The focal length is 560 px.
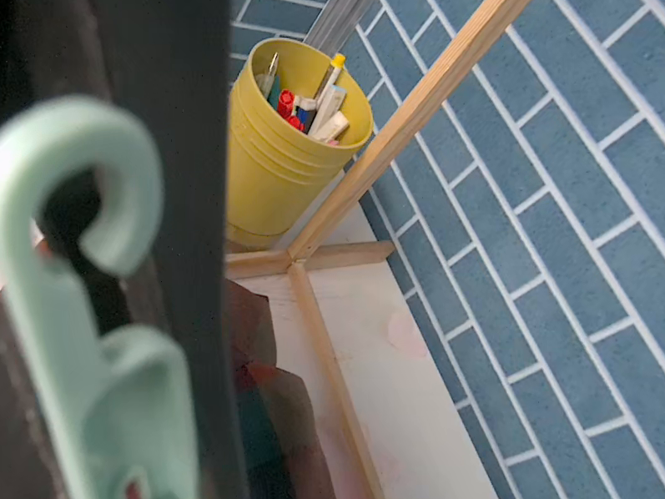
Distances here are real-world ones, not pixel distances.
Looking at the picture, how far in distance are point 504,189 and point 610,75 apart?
0.371 ft

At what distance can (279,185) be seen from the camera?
47.5 centimetres

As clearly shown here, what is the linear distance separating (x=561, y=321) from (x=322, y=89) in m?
0.284

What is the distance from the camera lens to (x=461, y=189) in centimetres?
64.1

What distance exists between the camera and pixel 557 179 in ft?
1.891

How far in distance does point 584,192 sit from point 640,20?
123 millimetres

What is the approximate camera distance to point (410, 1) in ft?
2.229

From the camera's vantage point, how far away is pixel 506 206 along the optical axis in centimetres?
60.8

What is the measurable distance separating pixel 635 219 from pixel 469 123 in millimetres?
169

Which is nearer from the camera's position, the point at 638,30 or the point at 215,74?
the point at 215,74

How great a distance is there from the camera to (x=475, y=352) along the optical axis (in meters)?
0.634

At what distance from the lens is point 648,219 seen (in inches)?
20.92

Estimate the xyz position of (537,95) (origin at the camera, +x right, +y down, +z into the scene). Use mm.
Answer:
(166, -123, 587)

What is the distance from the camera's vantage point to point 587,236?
1.839ft

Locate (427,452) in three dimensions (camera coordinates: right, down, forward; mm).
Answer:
(82, 180, 574)

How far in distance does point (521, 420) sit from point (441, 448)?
76mm

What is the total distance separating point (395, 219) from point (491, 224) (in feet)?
0.378

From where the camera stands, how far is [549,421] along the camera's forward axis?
586mm

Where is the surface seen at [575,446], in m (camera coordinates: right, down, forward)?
(0.199, 0.163, 0.572)
